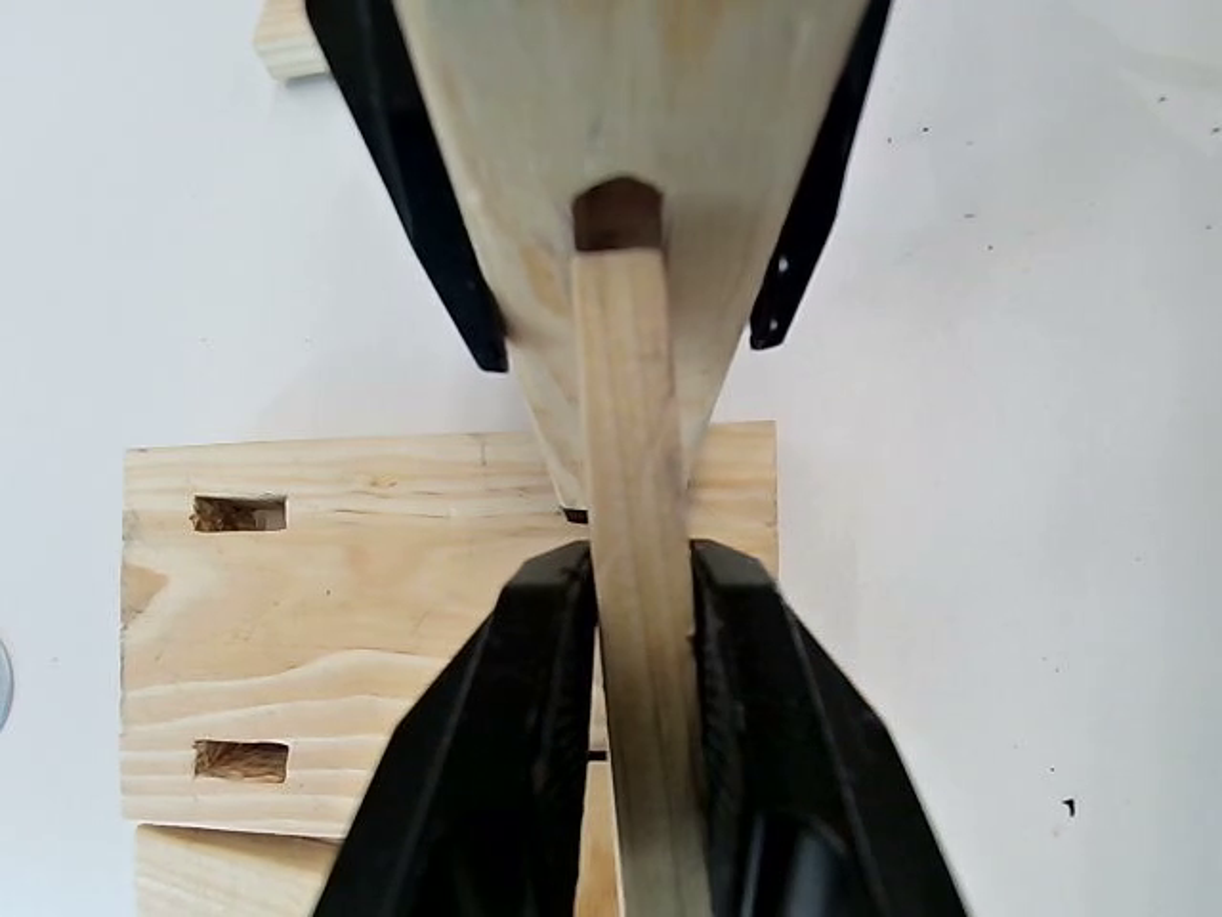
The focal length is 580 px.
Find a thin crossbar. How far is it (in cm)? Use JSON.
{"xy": [632, 421], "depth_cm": 7.8}
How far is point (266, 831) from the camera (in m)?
0.16
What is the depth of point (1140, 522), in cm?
20.6
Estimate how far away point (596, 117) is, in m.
0.06
